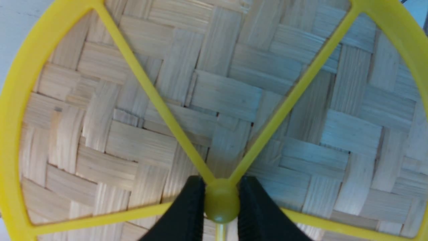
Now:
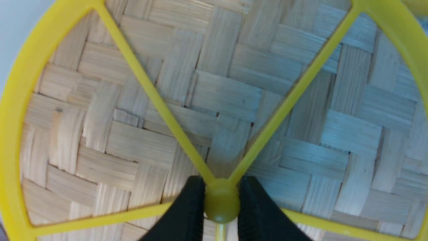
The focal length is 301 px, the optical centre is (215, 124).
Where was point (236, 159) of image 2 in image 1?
moved
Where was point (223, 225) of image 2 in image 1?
moved
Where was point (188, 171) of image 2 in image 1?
moved
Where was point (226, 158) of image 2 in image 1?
moved
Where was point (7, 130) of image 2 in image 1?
out of view
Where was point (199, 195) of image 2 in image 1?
on the gripper
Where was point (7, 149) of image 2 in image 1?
out of view
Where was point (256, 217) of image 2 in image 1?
on the gripper
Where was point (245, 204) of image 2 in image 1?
on the gripper
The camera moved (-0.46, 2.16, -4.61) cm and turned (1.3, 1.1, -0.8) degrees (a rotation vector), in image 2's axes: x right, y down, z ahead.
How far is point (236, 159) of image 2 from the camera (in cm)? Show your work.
In image 1: it moved, so can't triangulate
Depth by eye: about 12.4 cm
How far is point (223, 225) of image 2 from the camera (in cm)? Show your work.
In image 1: it moved, so can't triangulate
Depth by eye: about 11.9 cm
